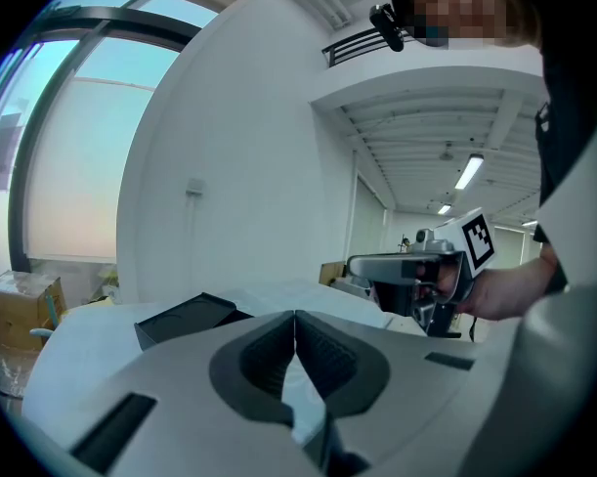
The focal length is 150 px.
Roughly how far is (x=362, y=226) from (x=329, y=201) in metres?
1.711

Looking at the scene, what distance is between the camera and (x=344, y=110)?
1486 mm

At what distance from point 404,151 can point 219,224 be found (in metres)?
2.829

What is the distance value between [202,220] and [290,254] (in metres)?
0.751

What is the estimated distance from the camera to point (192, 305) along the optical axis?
13.88 inches

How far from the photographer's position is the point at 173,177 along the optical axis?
1.818ft

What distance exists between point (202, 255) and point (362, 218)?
2957mm

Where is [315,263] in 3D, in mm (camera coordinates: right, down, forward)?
(178, 267, 1557)

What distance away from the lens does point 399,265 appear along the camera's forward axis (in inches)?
5.61

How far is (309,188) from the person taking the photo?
1333 mm

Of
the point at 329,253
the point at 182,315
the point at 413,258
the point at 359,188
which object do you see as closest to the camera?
the point at 413,258

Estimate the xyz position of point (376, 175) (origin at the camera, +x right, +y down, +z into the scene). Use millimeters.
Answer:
(1675, -1347, 2813)

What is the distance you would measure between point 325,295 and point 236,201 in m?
0.742

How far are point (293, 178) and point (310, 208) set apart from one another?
13.39 inches

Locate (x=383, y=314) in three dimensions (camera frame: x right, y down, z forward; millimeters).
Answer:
(374, 331, 555)

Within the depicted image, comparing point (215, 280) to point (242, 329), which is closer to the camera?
point (242, 329)

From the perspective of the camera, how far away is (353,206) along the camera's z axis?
2073mm

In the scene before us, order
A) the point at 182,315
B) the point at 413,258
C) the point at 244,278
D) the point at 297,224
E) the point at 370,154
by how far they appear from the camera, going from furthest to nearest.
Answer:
the point at 370,154
the point at 297,224
the point at 244,278
the point at 182,315
the point at 413,258

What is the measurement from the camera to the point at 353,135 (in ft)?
5.597

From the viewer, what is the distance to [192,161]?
610mm

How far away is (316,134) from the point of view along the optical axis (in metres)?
1.314

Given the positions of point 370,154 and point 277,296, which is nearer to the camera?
point 277,296
